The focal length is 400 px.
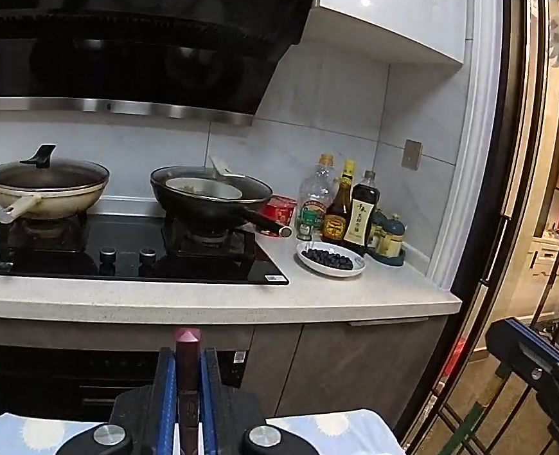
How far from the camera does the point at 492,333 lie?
18.1 centimetres

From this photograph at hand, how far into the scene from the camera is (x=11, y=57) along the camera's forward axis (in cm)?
82.2

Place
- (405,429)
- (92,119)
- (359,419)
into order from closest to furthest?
(359,419) < (92,119) < (405,429)

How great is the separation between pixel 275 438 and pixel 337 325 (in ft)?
2.92

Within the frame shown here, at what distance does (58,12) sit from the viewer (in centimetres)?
69.5

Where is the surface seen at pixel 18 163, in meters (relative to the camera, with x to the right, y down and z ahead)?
(-0.640, -0.174, 0.826)

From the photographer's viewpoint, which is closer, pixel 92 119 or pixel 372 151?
pixel 92 119

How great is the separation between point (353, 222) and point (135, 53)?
2.661ft

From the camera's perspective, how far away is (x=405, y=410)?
1.23 metres

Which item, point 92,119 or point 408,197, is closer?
point 92,119

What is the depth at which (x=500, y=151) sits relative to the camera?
1.01m

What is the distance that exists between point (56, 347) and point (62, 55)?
2.495 feet

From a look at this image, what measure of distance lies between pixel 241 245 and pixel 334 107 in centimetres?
66.4

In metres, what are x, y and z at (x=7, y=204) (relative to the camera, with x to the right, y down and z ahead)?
(-0.610, -0.062, 0.744)

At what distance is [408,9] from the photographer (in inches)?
37.15

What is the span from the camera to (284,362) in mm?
919

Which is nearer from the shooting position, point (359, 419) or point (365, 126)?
point (359, 419)

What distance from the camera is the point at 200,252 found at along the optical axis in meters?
1.00

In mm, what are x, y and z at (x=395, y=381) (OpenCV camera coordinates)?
(377, 458, 1123)

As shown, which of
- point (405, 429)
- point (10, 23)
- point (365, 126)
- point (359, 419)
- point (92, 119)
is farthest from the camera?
point (365, 126)

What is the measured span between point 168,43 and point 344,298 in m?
0.80

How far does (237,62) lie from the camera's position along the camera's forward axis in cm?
104.9

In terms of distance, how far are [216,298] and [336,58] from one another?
98.5 cm
